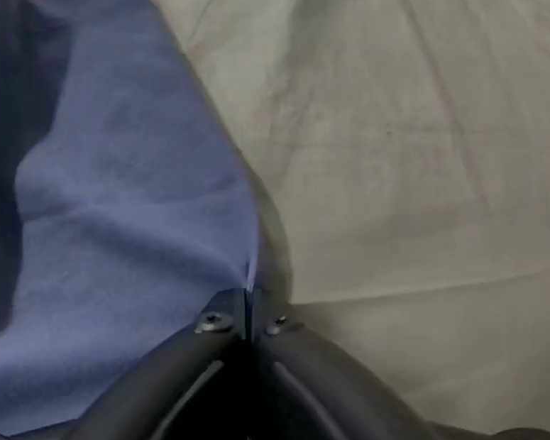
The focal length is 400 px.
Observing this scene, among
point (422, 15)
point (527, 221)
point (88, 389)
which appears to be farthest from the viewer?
point (422, 15)

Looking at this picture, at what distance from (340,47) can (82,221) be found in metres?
0.121

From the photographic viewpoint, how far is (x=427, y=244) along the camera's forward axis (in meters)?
0.137

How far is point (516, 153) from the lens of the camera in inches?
6.16

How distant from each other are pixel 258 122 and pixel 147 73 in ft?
0.150

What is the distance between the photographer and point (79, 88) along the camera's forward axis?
13.2 cm

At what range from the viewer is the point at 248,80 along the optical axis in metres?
0.144

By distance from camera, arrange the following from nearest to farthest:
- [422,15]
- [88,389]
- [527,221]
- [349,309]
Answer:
[88,389], [349,309], [527,221], [422,15]

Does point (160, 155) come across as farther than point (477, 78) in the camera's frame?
No

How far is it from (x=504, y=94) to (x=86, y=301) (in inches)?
7.57

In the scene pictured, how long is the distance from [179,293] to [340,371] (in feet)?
0.195

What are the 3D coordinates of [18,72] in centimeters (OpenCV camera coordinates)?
(-9.9, -5.2, 12.6)

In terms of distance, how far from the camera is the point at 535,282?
141mm

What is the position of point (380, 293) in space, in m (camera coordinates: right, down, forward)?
(0.034, 0.025, 0.130)

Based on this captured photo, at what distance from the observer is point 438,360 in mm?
127

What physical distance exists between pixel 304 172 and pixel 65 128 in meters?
0.086

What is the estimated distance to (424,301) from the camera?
0.431 feet

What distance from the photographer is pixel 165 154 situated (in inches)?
5.08

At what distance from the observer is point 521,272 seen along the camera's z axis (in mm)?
141

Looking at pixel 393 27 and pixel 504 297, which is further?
pixel 393 27

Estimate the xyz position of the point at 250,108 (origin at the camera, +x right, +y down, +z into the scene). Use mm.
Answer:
(-9, -40, 141)

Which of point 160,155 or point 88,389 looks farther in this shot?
point 160,155

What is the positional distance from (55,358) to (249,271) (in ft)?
0.208
